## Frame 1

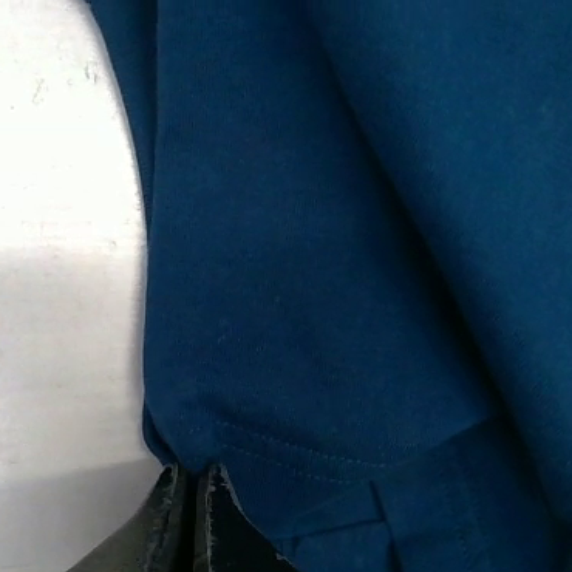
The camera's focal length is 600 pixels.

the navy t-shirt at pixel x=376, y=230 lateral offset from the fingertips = right: 4.2 cm
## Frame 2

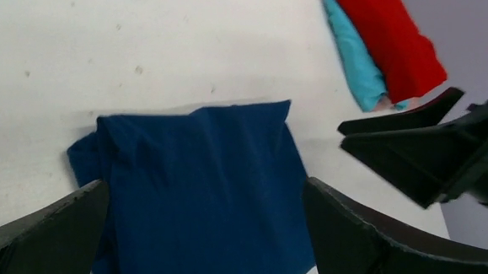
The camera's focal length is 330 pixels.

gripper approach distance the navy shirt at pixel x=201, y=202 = 7.3 cm
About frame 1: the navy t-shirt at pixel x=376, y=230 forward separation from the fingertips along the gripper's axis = 3.6 cm
